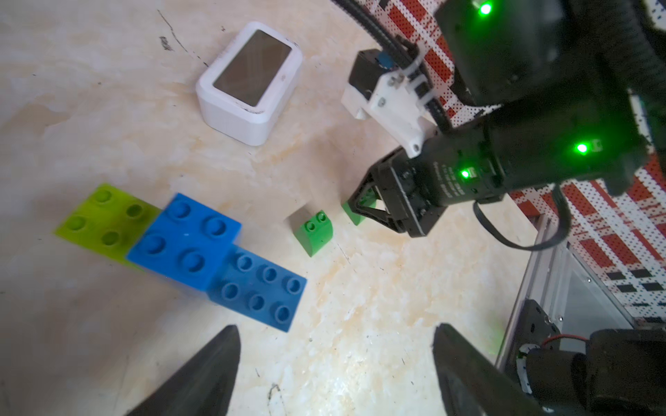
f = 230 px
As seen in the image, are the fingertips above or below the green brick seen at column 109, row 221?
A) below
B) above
A

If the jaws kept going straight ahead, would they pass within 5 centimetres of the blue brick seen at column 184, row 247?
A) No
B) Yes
A

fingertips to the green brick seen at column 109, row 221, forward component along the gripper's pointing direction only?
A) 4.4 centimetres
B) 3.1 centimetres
A

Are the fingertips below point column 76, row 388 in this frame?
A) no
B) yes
A

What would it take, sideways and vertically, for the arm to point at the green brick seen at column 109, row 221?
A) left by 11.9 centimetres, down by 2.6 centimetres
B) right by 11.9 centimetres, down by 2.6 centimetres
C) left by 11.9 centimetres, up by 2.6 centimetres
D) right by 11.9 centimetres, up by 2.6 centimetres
C

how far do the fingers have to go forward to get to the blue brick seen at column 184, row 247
1.8 centimetres

